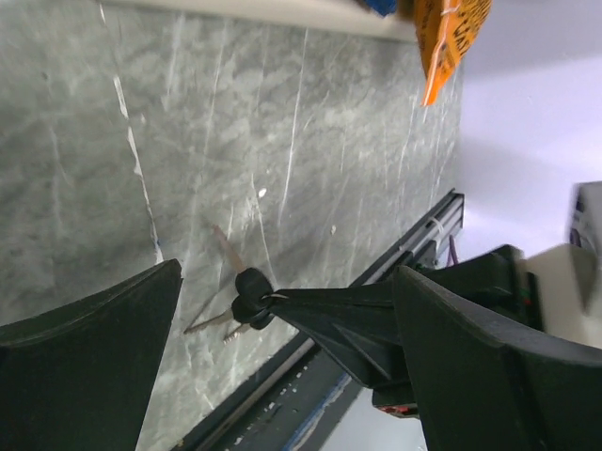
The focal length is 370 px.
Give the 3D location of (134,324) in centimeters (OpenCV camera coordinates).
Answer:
(-5.0, 2.9, 11.0)

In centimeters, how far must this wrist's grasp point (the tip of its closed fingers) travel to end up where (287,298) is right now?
6.0

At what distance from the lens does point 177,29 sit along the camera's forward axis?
0.603ft

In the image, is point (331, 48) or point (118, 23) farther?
point (331, 48)

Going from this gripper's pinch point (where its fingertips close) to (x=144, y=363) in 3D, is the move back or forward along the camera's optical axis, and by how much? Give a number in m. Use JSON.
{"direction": "back", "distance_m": 0.032}

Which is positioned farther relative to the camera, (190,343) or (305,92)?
(305,92)

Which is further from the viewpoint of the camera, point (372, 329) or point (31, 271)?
point (372, 329)

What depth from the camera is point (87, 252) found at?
6.55 inches

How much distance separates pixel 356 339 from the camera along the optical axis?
0.655 ft

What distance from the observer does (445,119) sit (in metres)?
0.566

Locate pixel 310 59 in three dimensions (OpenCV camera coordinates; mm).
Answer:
(8, -126, 274)

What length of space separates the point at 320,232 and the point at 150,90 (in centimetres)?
18.6

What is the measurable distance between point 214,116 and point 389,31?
211 mm

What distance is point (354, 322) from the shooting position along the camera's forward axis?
0.615ft

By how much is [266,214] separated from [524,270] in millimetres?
160

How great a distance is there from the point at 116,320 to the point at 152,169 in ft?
0.346

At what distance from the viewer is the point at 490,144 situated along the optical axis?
2.157 ft

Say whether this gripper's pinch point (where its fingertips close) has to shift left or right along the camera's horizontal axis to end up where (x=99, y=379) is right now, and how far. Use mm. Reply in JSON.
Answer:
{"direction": "left", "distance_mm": 44}

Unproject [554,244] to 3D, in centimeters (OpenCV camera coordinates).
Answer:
(46.2, 3.1, 66.1)

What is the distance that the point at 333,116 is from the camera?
12.23 inches

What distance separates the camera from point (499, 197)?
0.686 meters

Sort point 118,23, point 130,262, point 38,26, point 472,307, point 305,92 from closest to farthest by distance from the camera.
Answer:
point 472,307 → point 38,26 → point 118,23 → point 130,262 → point 305,92

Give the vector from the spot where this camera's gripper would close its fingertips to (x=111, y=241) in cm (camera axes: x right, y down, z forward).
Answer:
(-8.4, -1.1, 2.5)

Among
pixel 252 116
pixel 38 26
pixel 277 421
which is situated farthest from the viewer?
pixel 277 421

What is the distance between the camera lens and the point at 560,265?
163 mm

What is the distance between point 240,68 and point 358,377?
0.197 metres

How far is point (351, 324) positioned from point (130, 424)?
111 millimetres
